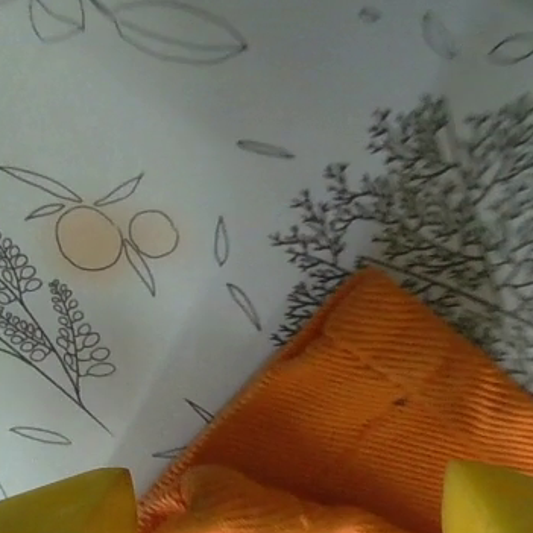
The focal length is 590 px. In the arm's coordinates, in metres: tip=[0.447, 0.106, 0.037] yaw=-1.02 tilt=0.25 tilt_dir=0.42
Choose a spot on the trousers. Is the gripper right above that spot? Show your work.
Trousers: pixel (391, 398)
Spot straight below the gripper: (281, 448)
Offset right in the image ≈ 0.019 m
Offset up in the image ≈ 0.010 m
Image right, in the arm's axes = (cos(yaw), sin(yaw)) = (cos(-1.02), sin(-1.02)) = (0.523, -0.852)
Image up, in the arm's axes = (-sin(yaw), cos(yaw)) = (0.852, 0.523)
Move = offset right × image right + offset up × image up = 0.019 × (0.523, -0.852) + 0.010 × (0.852, 0.523) = (0.018, -0.011) m
Goal = tip + move = (0.447, 0.106) + (0.018, -0.011) = (0.465, 0.095) m
Length of the move = √(0.018² + (-0.011)²) = 0.021 m
Lined up (within 0.02 m)? 0.021 ≥ 0.02, so no
